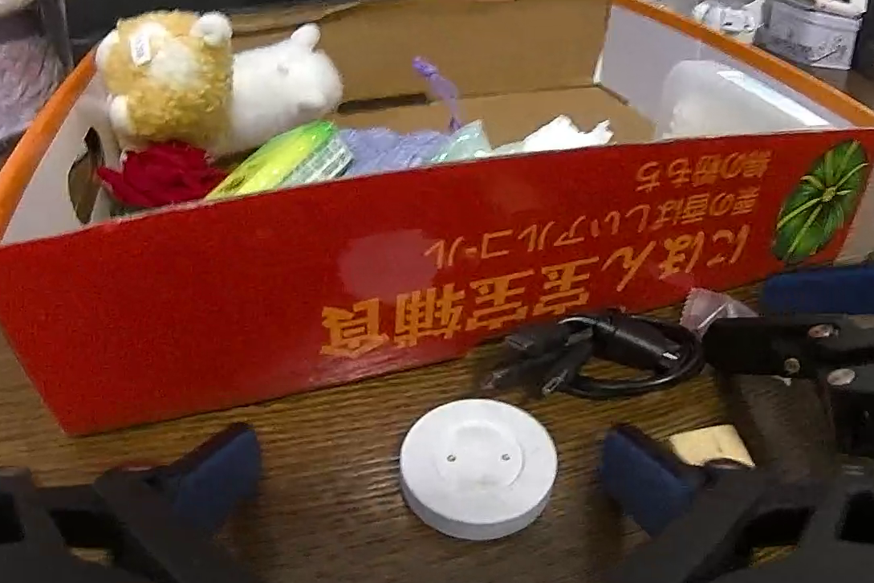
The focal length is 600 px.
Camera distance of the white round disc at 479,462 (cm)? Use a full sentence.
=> From the viewpoint of this photo, the white round disc at 479,462 is 14.8 centimeters away.
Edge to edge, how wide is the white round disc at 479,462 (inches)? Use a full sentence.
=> The white round disc at 479,462 has a width of 1.6 inches.
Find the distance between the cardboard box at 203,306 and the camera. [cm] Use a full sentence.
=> In this image, the depth of the cardboard box at 203,306 is roughly 14.3 centimeters.
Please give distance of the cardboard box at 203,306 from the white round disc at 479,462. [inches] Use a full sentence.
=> Measured in 3D, the distance from the cardboard box at 203,306 to the white round disc at 479,462 is 3.1 inches.
